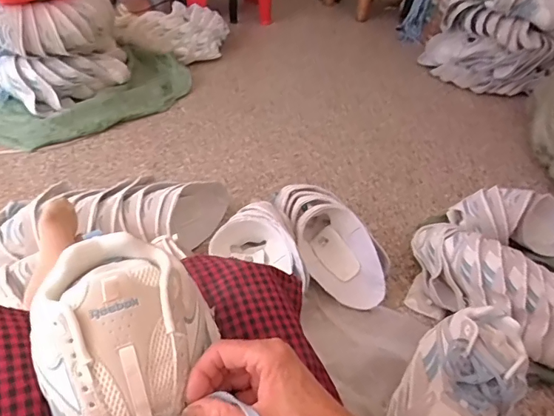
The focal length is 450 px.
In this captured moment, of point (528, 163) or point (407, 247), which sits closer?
point (407, 247)

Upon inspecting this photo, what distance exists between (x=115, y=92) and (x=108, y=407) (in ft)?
4.097

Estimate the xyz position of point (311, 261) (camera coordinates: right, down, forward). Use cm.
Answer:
(7.5, 11.8, 99.1)

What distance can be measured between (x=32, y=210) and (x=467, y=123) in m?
1.327

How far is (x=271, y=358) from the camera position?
33.3 centimetres

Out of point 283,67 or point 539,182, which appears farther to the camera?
point 283,67

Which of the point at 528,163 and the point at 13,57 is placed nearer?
the point at 13,57

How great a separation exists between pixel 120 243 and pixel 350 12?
211.4cm

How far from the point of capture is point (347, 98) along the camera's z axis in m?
1.602

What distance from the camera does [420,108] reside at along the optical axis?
1.597 metres

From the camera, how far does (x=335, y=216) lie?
0.992 m

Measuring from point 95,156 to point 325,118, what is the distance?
0.722 m

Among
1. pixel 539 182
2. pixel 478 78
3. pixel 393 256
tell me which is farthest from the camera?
pixel 478 78

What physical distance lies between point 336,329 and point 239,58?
4.064 ft

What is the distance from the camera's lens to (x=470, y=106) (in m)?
1.630

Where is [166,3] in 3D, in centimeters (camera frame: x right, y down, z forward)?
(-47.0, -86.6, 190.4)

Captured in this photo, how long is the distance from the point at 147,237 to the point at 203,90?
2.584 feet

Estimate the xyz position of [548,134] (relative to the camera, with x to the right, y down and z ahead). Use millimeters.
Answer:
(817, -221, 1354)

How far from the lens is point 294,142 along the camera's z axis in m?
1.381

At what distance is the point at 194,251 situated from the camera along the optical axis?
0.945 metres

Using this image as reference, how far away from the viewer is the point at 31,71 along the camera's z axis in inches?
50.41

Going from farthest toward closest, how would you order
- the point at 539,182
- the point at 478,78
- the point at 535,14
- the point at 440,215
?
the point at 478,78
the point at 535,14
the point at 539,182
the point at 440,215

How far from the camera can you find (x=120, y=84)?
4.788ft
